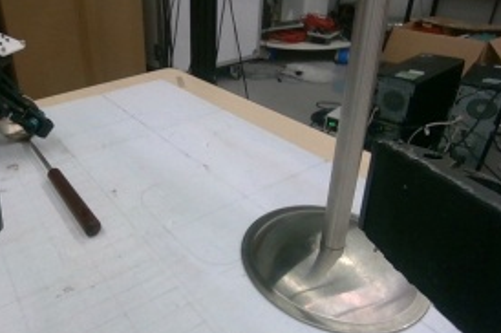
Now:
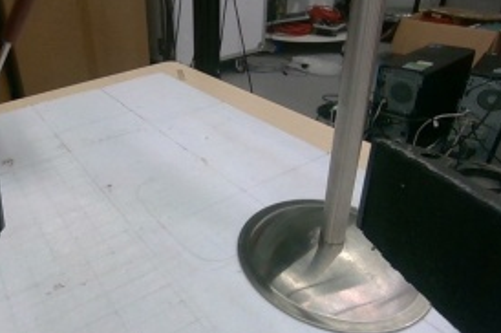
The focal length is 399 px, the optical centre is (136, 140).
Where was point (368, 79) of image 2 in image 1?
[369, 91]
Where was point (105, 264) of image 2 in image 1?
[112, 267]
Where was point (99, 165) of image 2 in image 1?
[103, 170]
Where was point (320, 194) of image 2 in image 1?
[321, 201]
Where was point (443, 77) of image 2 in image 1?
[434, 86]
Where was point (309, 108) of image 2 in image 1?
[304, 115]
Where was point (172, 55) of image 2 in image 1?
[169, 61]
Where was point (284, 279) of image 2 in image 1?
[286, 282]
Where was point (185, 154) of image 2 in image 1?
[187, 160]
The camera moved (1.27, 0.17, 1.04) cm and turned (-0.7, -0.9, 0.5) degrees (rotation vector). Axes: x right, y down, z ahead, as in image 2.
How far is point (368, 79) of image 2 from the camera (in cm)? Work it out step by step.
In image 1: (369, 91)
Lens distortion: small
With the camera's turn undone = (369, 91) rotated by (0.7, 0.9, -0.5) degrees = (377, 83)
Parallax in x = 377 − 368 = 9 px, too small to triangulate
Depth by eye ≈ 25.4 cm
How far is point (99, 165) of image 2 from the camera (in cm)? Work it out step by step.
In image 1: (103, 170)
Lens distortion: small
With the camera's turn undone = (103, 170) rotated by (0.7, 0.9, -0.5) degrees = (110, 165)
Parallax in x = 110 − 99 = 11 px
Pixels from centre = 110 − 136 = -26 px
Depth = (focal length × move right − pixels from centre × move ahead) ÷ parallax = (399 × 1.27 − (-26) × 1.04) ÷ 11 = (506.73 − (-27.04)) ÷ 11 = 533.77 ÷ 11 = 48.5 cm
